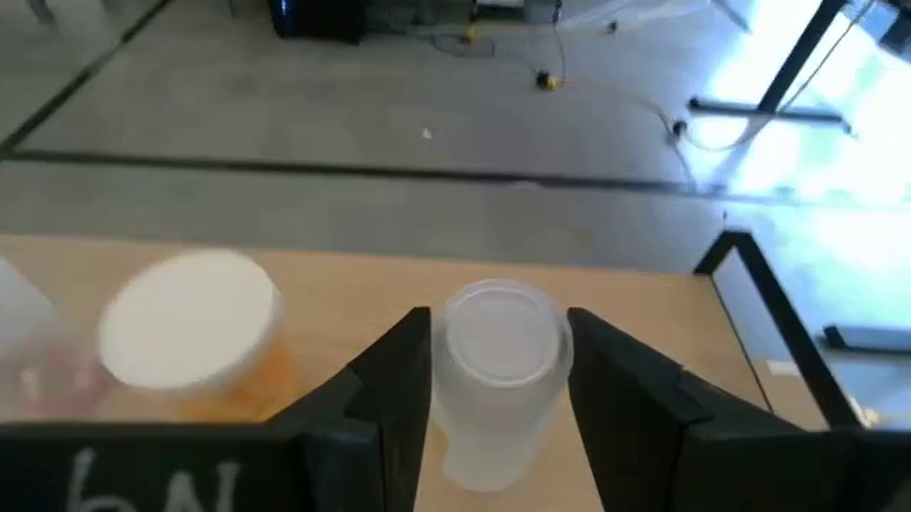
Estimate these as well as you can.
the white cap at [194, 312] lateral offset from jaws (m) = left: 0.082
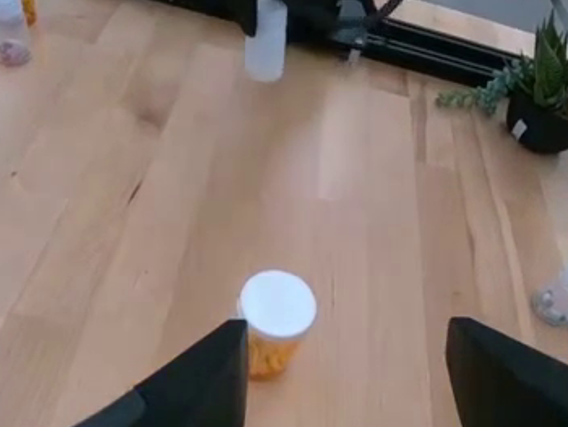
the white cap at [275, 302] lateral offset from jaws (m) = left: 0.030
